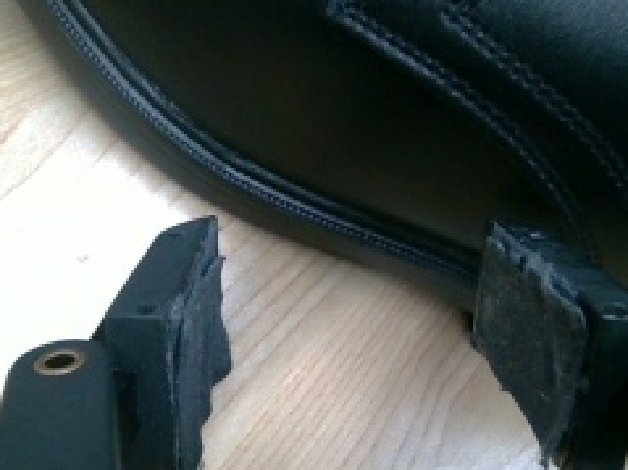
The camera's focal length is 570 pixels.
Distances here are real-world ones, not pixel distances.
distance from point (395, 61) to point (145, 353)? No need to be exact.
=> About 7 centimetres, straight-line.
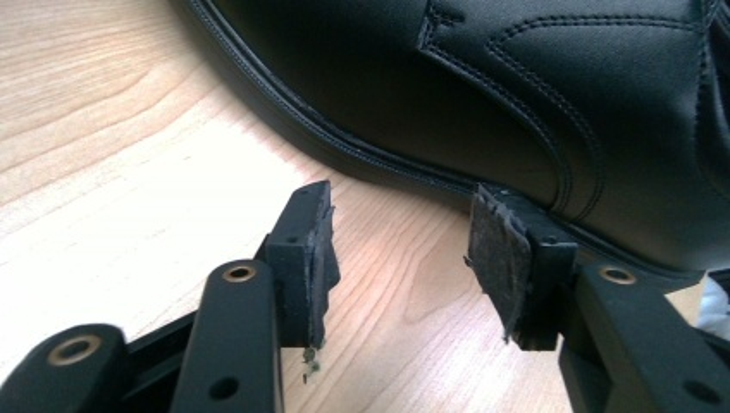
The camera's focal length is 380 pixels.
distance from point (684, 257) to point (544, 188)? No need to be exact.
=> About 6 centimetres, straight-line.
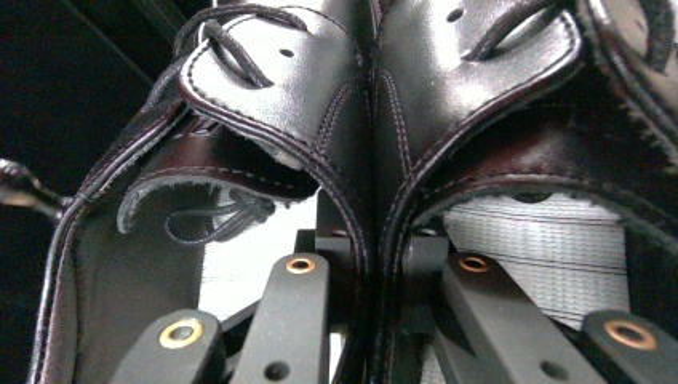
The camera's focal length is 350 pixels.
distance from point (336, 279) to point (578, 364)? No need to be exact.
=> About 5 centimetres, straight-line.
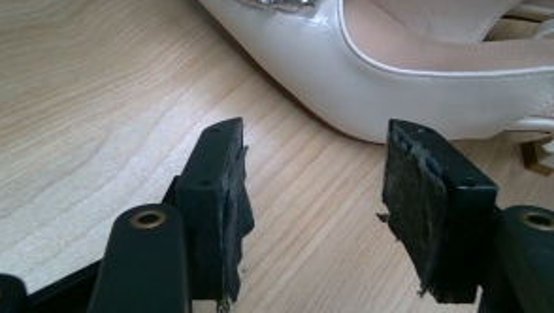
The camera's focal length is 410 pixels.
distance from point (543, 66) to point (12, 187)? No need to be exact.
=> About 18 centimetres, straight-line.
